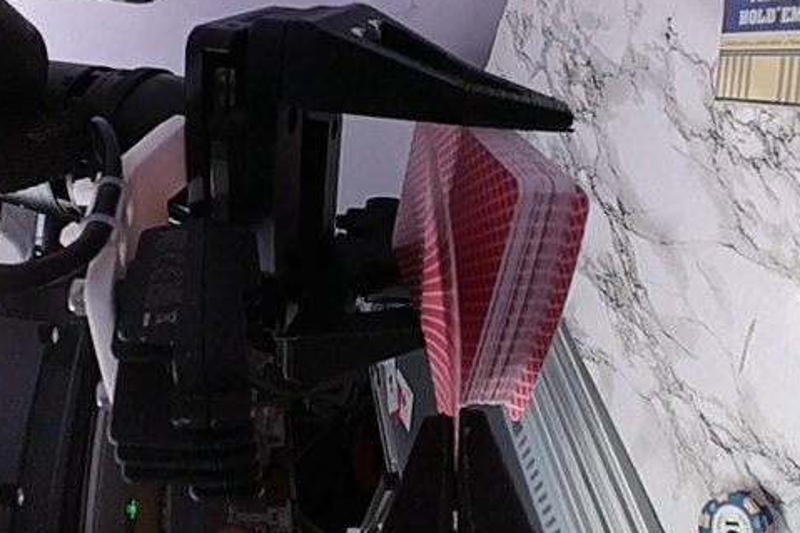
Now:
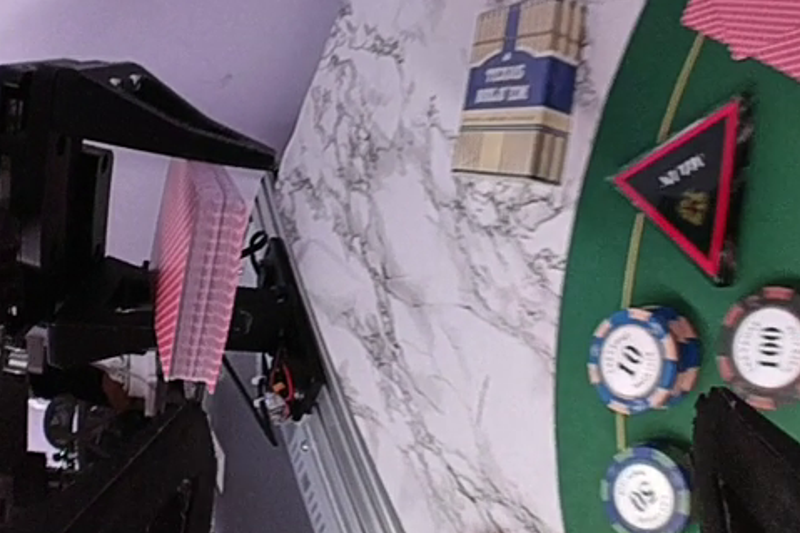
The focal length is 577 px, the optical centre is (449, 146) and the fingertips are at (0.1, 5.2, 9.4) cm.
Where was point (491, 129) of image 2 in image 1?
[761, 54]
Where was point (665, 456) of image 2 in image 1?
out of view
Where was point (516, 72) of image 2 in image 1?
out of view
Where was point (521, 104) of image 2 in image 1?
[797, 27]
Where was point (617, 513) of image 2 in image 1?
out of view
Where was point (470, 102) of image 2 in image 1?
[730, 24]
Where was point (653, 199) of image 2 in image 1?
out of view
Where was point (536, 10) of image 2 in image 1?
out of view
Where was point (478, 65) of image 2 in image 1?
out of view
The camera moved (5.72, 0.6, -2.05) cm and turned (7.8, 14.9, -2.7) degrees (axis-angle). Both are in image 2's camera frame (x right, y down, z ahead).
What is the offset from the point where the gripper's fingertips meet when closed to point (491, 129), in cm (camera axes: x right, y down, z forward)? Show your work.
Match in image 1: (761, 54)
Lens distortion: too large to triangulate
Estimated depth ≈ 28.5 cm
Right of the camera = (x - centre x) * depth / focal length = (491 - 449) * 28.5 / 577 = 2.1 cm
Down from the camera = (y - centre y) * depth / focal length = (129 - 146) * 28.5 / 577 = -0.8 cm
From the fingertips = (right, down, depth) - fingertips = (2.1, -0.8, 28.5) - (0.1, 5.2, 9.4) = (2.0, -6.0, 19.1) cm
Would the fingertips close on that exact spot? no
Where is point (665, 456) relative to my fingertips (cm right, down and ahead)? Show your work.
Match in image 1: out of view, so can't triangulate
Estimated depth ≈ 17.3 cm
Right of the camera ≈ 7.6 cm
Down from the camera ≈ 10.9 cm
From the fingertips = (right, down, depth) - fingertips = (7.6, 10.9, 17.3) - (0.1, 5.2, 9.4) = (7.5, 5.7, 7.9) cm
Would the fingertips close on that exact spot? no
